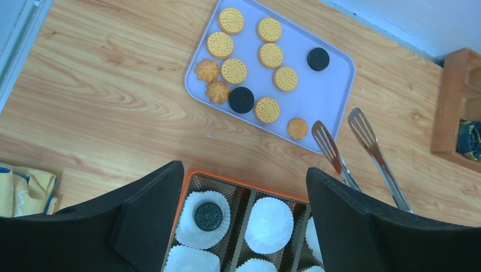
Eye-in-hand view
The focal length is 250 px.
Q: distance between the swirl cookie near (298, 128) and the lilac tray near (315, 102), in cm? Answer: That's roughly 7.0 cm.
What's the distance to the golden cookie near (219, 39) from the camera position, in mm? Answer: Depth: 429 mm.
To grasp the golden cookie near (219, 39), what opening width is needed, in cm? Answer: 4.7 cm
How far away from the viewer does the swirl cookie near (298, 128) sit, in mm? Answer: Roughly 465 mm.
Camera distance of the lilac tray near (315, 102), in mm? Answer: Maybe 487 mm.
